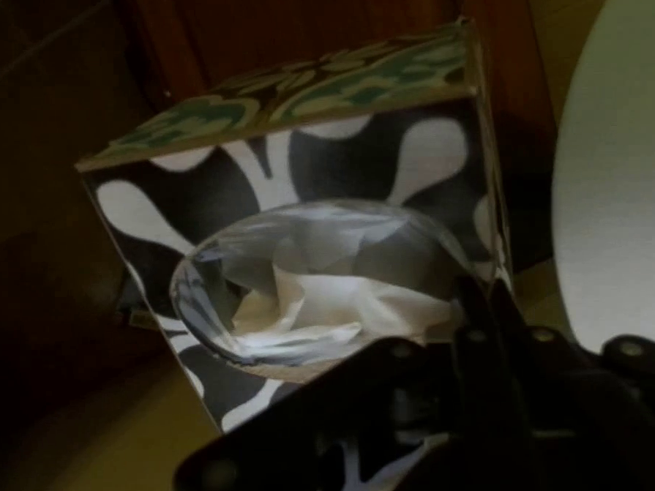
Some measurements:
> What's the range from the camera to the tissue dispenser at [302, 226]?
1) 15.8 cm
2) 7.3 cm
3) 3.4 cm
1
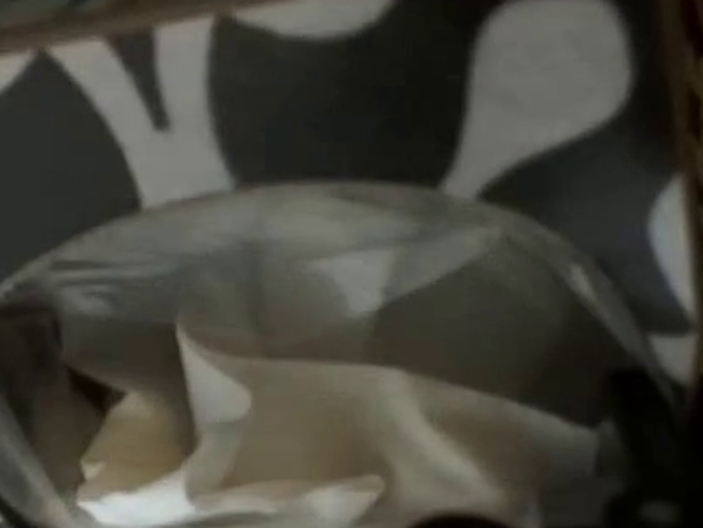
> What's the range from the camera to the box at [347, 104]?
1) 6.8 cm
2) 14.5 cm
2
